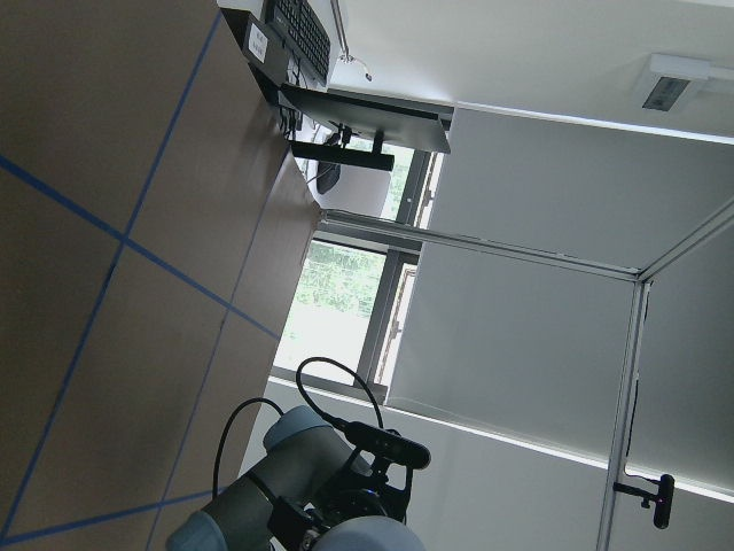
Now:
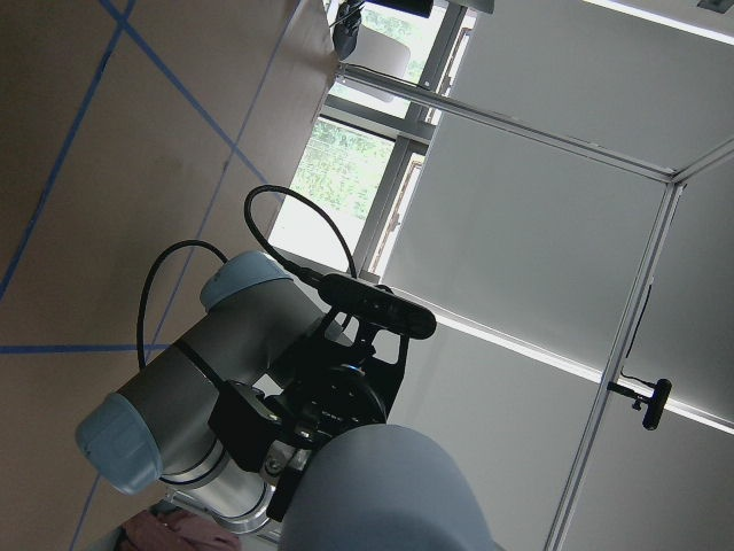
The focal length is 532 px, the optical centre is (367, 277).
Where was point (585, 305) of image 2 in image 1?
[591, 395]
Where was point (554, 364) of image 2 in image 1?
[570, 459]
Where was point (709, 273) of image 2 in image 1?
[707, 349]
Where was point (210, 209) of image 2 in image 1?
[211, 364]
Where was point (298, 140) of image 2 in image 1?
[289, 282]
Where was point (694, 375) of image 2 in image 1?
[714, 455]
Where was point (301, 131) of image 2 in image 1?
[291, 274]
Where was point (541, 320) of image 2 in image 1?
[551, 415]
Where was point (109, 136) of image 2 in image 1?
[116, 329]
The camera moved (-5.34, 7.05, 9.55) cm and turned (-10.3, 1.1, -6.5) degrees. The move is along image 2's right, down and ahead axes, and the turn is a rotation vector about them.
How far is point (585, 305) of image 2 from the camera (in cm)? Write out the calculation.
In image 1: (591, 395)
Lens distortion: small
With the camera's turn undone = (591, 395) rotated by (10.3, -1.1, 6.5) degrees = (564, 320)
Disparity in x = 564 - 585 = -21 px
Pixels from centre = 564 - 367 = 197 px
Depth = (focal length * move right - pixels from centre * move ahead) / disparity = (532 * (-5.34) - 197 * 9.55) / (-21) = (-2840.88 - 1881.35) / (-21) = -4722.23 / (-21) = 224.9 cm
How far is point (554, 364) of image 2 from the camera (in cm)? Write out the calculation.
In image 1: (570, 459)
Lens distortion: small
With the camera's turn undone = (570, 459) rotated by (10.3, -1.1, 6.5) degrees = (534, 376)
Disparity in x = 534 - 554 = -20 px
Pixels from centre = 534 - 367 = 167 px
Depth = (focal length * move right - pixels from centre * move ahead) / disparity = (532 * (-5.34) - 167 * 9.55) / (-20) = (-2840.88 - 1594.85) / (-20) = -4435.73 / (-20) = 221.8 cm
